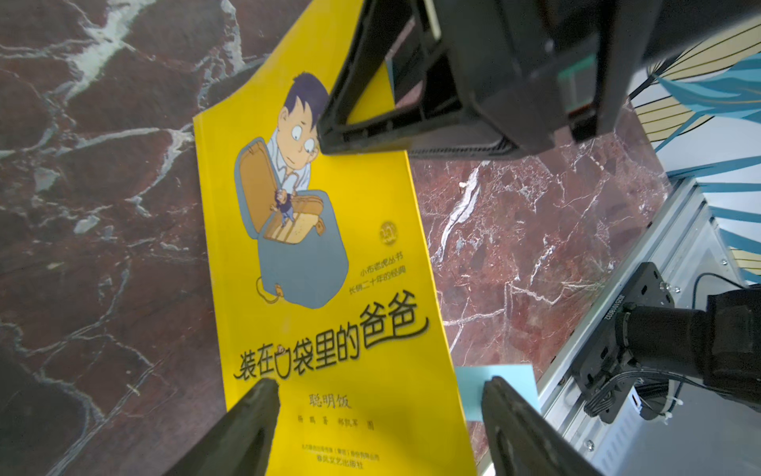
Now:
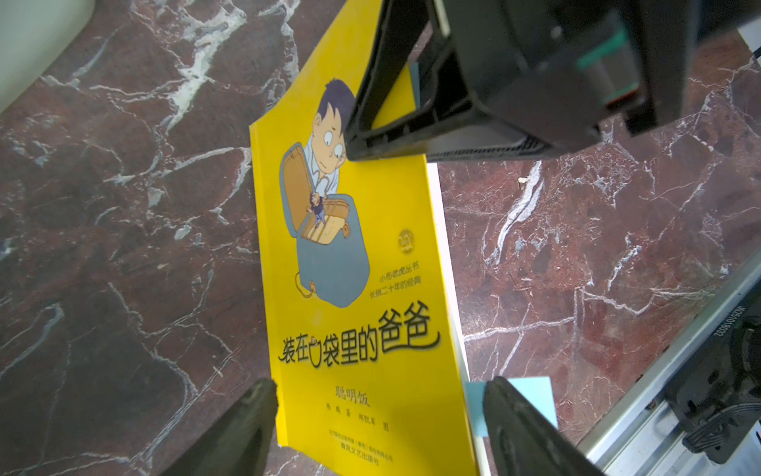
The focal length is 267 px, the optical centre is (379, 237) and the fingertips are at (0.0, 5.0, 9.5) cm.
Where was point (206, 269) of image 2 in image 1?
[119, 269]
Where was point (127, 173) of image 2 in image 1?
[3, 147]
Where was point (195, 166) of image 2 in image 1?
[107, 145]
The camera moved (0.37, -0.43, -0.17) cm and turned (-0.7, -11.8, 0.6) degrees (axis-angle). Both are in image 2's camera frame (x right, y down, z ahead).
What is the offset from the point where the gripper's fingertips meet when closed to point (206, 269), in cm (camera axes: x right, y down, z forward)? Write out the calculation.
Match in image 1: (119, 269)
Lens distortion: small
With the camera's turn undone = (119, 269) rotated by (0.7, 11.8, -0.6) degrees = (210, 263)
Parallax in y = 263 - 269 = -6 px, too small to triangulate
Estimated depth ≈ 19.5 cm
Right of the camera ≈ -12.7 cm
Down from the camera ≈ 2.2 cm
From the fingertips = (right, down, depth) - fingertips = (-12.7, 2.2, 19.5) - (0.0, 5.0, 9.5) = (-12.7, -2.8, 10.0) cm
If I closed now, would that point be between the fingertips? no
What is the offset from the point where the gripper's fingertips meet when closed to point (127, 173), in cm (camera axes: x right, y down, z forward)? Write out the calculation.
Match in image 1: (3, 147)
Lens distortion: small
With the camera's turn undone = (3, 147) rotated by (0.7, 11.8, -0.6) degrees = (130, 166)
Parallax in y = 166 - 173 = -7 px, too small to triangulate
Estimated depth ≈ 19.4 cm
Right of the camera ≈ -18.4 cm
Down from the camera ≈ -4.4 cm
From the fingertips = (right, down, depth) - fingertips = (-18.4, -4.4, 19.4) - (0.0, 5.0, 9.5) = (-18.4, -9.4, 9.9) cm
If I closed now, would that point be between the fingertips? no
